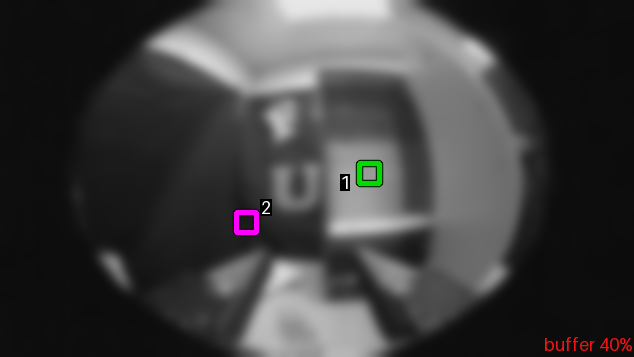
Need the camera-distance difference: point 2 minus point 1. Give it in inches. 9.1 inches
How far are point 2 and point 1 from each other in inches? 30.7 inches
